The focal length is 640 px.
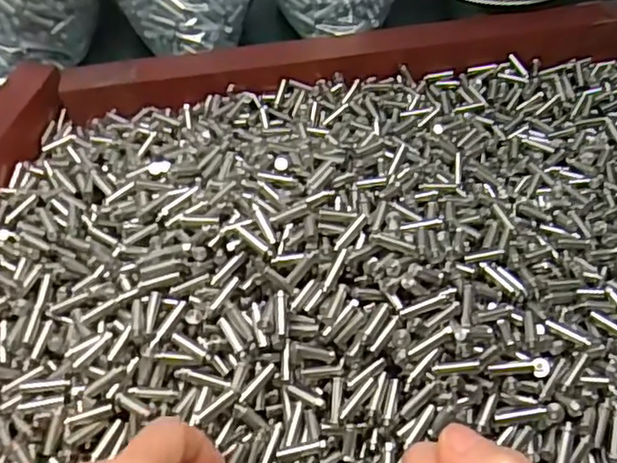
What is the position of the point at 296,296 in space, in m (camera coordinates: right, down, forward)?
(-0.005, 0.029, 0.290)

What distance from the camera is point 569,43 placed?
0.426 m

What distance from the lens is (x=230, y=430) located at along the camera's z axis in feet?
0.942

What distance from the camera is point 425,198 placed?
1.064ft

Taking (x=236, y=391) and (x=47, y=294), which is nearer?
(x=236, y=391)

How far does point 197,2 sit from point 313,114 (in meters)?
0.121

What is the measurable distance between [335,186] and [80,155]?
0.165 m

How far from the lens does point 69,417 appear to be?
293mm

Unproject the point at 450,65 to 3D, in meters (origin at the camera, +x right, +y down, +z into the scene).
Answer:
(0.097, -0.113, 0.433)

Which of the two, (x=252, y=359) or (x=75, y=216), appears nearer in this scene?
(x=252, y=359)

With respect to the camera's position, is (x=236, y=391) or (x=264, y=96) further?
(x=264, y=96)

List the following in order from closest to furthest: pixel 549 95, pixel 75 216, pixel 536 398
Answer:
pixel 536 398
pixel 75 216
pixel 549 95

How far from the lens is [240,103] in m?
0.424

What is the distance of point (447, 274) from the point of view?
283 mm

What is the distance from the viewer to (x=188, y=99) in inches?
16.82

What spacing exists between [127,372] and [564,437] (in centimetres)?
19.0

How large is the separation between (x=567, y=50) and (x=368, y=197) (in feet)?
0.723

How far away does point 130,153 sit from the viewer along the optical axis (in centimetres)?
37.9

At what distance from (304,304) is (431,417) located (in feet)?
0.240

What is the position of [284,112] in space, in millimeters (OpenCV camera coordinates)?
(-15, -78, 420)

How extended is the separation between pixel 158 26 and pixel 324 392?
0.298 metres

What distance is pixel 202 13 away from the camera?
1.472ft

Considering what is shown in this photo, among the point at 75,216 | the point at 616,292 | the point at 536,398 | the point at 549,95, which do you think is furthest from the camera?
the point at 549,95
